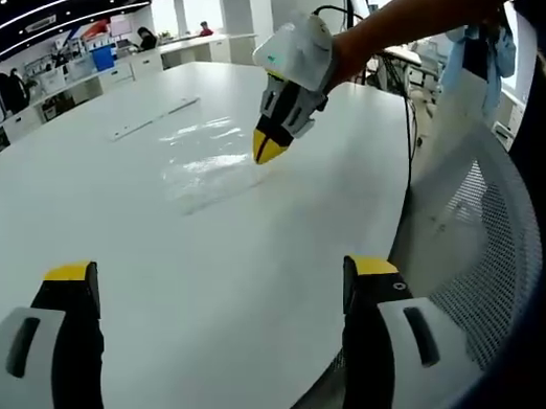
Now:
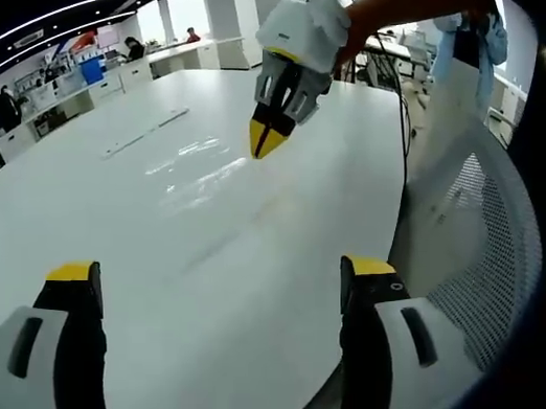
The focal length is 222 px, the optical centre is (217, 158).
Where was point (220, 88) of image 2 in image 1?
[229, 82]
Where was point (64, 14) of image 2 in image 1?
[77, 0]
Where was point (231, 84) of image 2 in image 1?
[241, 79]
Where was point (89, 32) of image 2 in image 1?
[102, 21]
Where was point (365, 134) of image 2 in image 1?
[371, 137]
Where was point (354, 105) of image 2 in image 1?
[362, 107]
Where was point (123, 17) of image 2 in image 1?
[137, 7]
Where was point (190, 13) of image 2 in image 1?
[205, 7]
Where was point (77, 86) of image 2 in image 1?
[88, 72]
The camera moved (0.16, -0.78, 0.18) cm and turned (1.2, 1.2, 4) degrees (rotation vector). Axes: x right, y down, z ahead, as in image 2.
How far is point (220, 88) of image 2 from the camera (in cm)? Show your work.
Same point in image 1: (229, 82)
Lens distortion: small
Corrected for the turn = (229, 82) rotated by (-1.2, -1.2, -4) degrees = (219, 87)
Disparity in x = 219 − 220 = -1 px, too small to triangulate
Depth by eye ≈ 79.3 cm
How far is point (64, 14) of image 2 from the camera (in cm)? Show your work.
Same point in image 1: (77, 0)
Lens distortion: too large to triangulate
Depth by eye ≈ 390.9 cm
